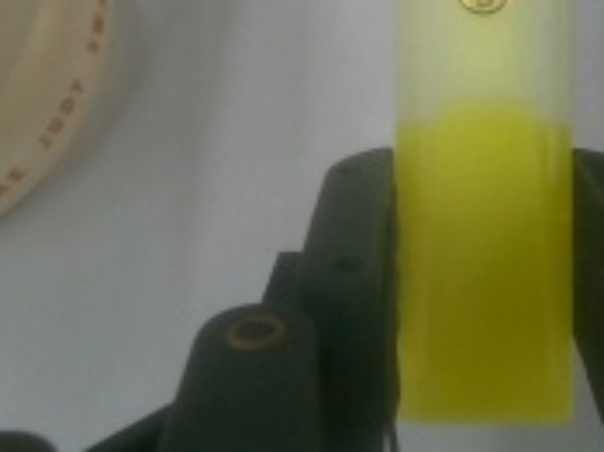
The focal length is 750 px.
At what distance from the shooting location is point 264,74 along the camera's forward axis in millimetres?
169

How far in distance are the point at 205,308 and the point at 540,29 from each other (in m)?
0.104

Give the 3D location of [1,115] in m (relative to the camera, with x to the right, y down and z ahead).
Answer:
(-0.052, -0.020, 0.138)

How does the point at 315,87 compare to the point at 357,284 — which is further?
the point at 315,87

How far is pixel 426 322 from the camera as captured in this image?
0.282 feet

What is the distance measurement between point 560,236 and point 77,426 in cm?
11.7

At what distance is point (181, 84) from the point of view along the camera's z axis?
17.0 centimetres

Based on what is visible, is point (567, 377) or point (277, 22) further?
point (277, 22)

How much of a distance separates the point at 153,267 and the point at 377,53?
0.222 ft

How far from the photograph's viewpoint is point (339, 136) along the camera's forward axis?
0.166 metres

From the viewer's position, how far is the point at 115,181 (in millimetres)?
169

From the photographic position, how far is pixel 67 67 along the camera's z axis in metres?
0.146

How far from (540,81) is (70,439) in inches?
4.94

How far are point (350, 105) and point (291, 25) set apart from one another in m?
0.023

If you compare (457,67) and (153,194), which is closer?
(457,67)

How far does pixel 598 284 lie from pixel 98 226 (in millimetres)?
116

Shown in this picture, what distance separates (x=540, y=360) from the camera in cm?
8.4

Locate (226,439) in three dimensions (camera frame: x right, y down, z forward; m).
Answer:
(-0.005, 0.016, 0.059)

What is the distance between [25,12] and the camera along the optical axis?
12.7 cm

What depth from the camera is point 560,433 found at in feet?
0.515

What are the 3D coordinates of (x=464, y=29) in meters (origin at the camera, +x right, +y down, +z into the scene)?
(0.018, -0.022, 0.081)
